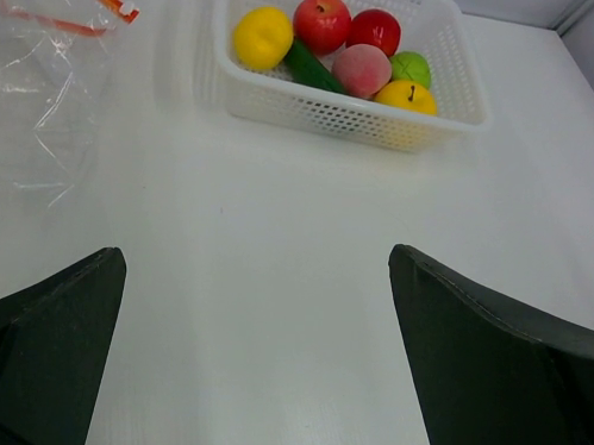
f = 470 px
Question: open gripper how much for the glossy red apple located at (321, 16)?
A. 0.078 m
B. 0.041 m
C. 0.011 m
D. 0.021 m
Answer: A. 0.078 m

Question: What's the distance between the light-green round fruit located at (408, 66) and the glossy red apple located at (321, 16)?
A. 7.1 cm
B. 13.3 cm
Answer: B. 13.3 cm

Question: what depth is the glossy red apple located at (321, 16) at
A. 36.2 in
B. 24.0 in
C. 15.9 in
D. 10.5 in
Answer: B. 24.0 in

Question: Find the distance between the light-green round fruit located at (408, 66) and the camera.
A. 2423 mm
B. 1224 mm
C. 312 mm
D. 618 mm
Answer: D. 618 mm

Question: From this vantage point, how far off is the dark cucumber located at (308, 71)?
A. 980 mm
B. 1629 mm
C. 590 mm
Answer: C. 590 mm

